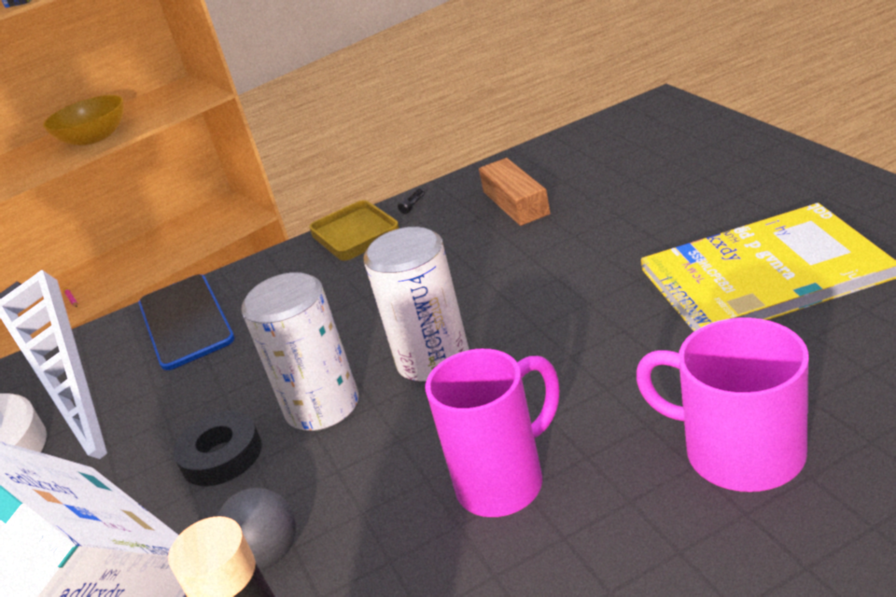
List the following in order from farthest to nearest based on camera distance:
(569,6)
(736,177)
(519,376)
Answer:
(569,6)
(736,177)
(519,376)

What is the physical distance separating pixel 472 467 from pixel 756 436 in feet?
0.617

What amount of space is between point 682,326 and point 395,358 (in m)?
0.248

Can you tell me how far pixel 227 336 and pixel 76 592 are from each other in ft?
1.680

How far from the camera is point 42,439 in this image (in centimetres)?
83.2

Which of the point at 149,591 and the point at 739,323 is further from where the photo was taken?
the point at 739,323

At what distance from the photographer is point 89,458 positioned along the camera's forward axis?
809mm

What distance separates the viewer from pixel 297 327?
2.343ft

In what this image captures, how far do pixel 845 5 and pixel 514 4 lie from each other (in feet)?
4.987

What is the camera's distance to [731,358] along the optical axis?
663 mm

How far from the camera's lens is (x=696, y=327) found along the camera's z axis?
0.777 metres

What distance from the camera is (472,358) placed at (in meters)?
0.655

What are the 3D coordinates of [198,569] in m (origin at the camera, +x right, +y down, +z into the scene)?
(-0.097, 0.105, 0.358)

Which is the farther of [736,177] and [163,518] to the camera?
[736,177]

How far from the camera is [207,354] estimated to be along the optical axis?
903mm

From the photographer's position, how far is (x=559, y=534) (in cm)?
63.2

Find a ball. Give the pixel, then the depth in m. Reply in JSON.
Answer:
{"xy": [262, 523], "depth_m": 0.632}

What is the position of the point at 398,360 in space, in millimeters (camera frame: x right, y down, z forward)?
(-43, 53, 795)
